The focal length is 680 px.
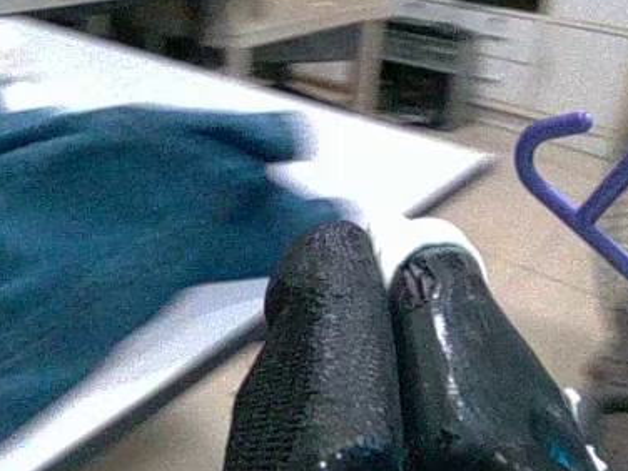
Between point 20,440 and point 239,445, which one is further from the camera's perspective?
point 20,440

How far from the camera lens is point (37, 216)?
12.44 inches

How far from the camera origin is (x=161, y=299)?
0.34m

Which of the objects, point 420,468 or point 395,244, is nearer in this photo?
point 420,468

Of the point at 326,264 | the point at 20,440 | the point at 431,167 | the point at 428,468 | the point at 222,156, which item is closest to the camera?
the point at 428,468

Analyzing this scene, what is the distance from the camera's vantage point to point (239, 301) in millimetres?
350

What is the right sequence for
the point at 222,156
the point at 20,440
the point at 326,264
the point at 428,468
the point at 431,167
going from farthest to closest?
the point at 431,167 → the point at 222,156 → the point at 20,440 → the point at 326,264 → the point at 428,468

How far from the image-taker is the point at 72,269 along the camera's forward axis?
1.013ft

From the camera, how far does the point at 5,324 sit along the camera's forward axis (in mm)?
283

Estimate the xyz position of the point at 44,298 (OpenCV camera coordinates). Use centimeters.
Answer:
(-11.7, 2.7, 29.6)

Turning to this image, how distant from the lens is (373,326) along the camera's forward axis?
7.1 cm

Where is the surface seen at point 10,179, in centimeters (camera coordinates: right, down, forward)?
(-14.2, -2.6, 31.7)

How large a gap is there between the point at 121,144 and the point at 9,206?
2.37 inches

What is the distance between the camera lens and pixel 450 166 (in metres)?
0.50

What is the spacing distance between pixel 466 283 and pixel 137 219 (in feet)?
0.92

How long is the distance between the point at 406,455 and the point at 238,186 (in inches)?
12.22

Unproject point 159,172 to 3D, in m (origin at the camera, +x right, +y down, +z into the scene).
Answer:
(-0.078, -0.032, 0.343)

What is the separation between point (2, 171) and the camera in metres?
0.32

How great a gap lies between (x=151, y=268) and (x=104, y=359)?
0.167ft

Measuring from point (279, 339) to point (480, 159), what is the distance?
48.2 centimetres

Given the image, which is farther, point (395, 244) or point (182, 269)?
point (182, 269)

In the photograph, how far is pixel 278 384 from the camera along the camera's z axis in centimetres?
6.6

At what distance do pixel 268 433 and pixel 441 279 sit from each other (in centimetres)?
2.8
